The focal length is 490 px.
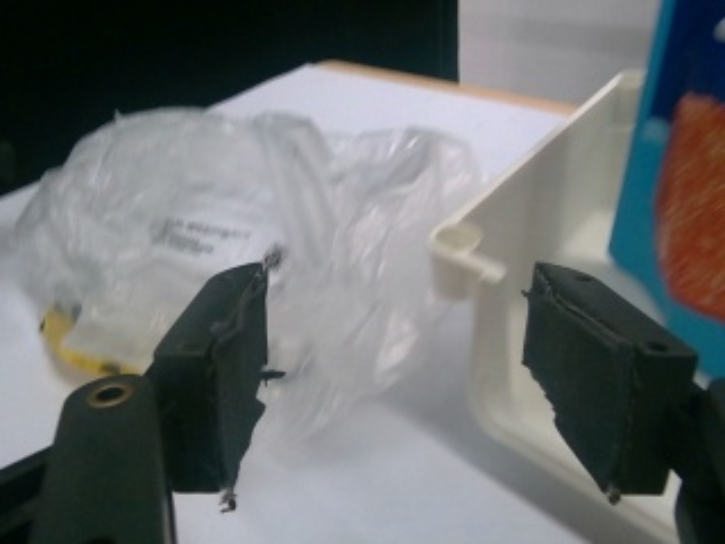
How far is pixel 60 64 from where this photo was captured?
1.065 m

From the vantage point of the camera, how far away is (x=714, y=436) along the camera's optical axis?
6.1 centimetres

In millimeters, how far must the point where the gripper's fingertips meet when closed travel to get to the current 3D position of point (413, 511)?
120

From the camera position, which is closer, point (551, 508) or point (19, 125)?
point (551, 508)

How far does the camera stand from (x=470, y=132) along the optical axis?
0.426m

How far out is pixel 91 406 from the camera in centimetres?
6.3

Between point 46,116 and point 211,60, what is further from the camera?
point 211,60

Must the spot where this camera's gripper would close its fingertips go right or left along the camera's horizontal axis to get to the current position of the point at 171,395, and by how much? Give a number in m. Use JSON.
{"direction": "left", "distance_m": 0.034}

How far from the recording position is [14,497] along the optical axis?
6.2 cm

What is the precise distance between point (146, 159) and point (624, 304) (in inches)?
13.91

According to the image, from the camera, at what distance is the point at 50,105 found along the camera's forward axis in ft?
3.554

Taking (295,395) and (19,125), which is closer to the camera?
(295,395)

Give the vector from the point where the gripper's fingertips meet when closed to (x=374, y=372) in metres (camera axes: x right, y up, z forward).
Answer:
(-0.001, -0.044, 0.133)

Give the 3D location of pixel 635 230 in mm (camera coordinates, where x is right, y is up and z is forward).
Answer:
(139, 21, 251)

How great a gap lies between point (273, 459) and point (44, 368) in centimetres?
15.4

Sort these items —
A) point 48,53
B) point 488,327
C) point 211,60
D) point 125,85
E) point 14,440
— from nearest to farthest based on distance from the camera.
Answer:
point 488,327, point 14,440, point 48,53, point 125,85, point 211,60

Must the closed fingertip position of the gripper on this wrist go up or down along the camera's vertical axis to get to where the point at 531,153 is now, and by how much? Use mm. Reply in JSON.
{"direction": "up", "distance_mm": 60}

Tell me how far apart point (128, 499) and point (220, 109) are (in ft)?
1.817

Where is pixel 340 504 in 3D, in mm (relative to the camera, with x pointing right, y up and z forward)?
(-9, -94, 198)

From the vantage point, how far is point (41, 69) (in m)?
1.045

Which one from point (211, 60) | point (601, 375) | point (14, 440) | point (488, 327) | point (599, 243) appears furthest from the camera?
point (211, 60)

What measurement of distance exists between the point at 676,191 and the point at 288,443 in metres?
0.201

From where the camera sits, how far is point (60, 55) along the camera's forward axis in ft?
3.470

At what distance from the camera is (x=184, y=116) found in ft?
1.241

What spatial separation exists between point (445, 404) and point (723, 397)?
0.169m

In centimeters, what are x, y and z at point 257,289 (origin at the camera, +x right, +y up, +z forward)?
(-1.9, -0.3, 9.1)

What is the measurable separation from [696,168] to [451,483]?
159 mm
